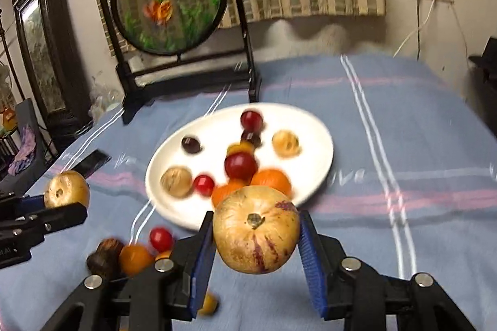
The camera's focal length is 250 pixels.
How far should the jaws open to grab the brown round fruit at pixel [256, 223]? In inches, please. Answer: 1.4 inches
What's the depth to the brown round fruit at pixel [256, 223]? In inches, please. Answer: 3.9 inches
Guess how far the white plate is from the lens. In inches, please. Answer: 16.5 inches
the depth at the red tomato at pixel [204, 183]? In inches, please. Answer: 11.7 inches
